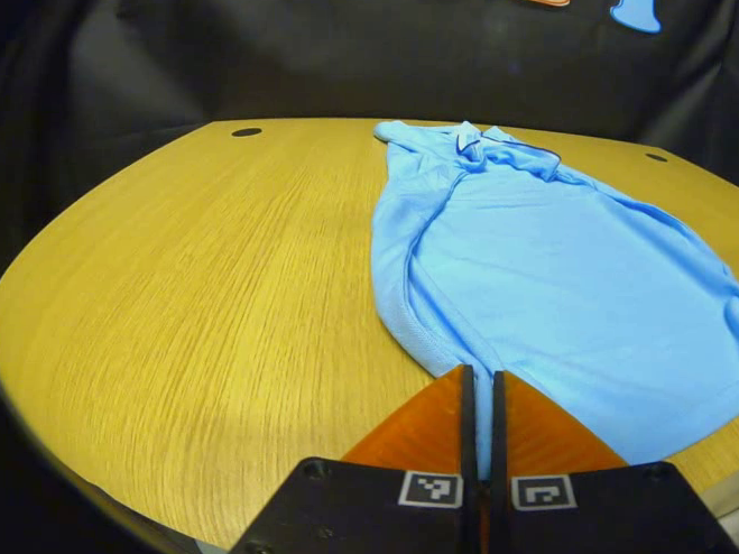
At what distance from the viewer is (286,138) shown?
52.1cm

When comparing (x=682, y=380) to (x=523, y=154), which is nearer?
(x=682, y=380)

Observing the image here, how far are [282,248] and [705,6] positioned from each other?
1062 millimetres

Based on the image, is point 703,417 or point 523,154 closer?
point 703,417

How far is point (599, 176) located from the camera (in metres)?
0.399

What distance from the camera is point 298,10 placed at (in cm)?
48.9

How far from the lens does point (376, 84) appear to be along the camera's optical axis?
23.39 inches

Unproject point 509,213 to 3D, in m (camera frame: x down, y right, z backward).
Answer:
(-0.064, 0.123, -0.296)

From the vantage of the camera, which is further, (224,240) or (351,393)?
(224,240)

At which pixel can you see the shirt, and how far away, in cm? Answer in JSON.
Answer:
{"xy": [545, 283], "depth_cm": 21.5}

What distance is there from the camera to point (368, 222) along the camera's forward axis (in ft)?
0.957

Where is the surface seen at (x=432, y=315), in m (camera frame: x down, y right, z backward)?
(0.024, 0.033, -0.192)

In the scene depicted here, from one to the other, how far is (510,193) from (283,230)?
0.734ft

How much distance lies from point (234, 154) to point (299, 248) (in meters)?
0.295

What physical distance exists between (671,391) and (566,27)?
763mm

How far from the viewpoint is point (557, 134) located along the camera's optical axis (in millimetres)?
618

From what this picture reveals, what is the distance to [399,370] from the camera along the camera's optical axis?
172 mm

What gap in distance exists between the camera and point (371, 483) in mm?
77
